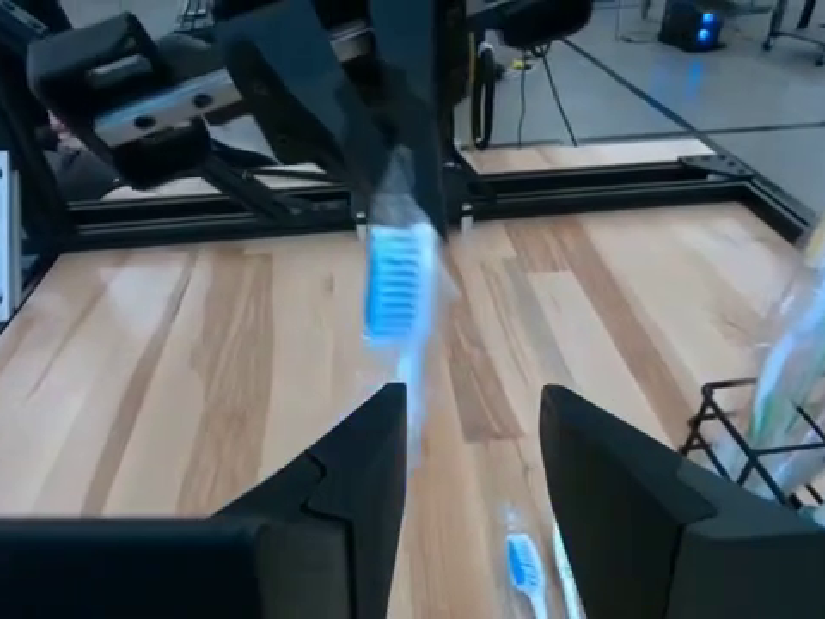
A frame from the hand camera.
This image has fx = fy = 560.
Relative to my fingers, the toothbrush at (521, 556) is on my right.
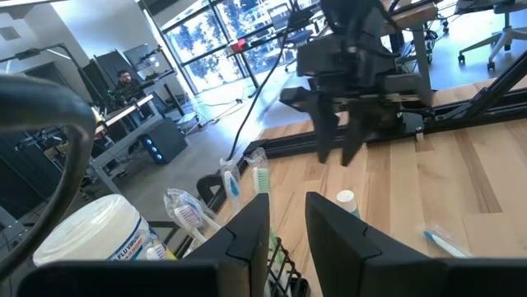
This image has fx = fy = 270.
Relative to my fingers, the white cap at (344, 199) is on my right.
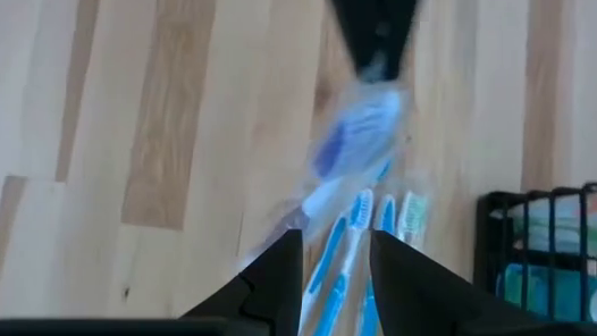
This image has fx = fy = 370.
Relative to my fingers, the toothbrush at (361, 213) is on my right.
